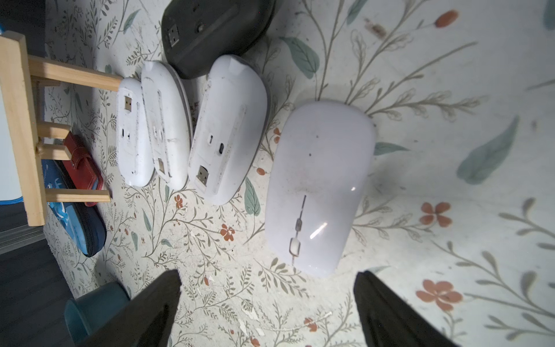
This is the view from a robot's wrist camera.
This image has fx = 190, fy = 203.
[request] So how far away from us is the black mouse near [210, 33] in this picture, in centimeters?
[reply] Approximately 12.8 cm.
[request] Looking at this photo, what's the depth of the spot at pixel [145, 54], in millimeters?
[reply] 211 mm.
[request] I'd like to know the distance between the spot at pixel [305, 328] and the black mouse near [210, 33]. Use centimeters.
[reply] 23.0 cm
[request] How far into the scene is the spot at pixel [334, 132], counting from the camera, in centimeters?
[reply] The spot at pixel [334, 132] sits about 11.0 cm away.
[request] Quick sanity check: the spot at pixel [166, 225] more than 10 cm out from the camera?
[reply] Yes
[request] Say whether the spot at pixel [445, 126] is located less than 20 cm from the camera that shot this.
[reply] Yes
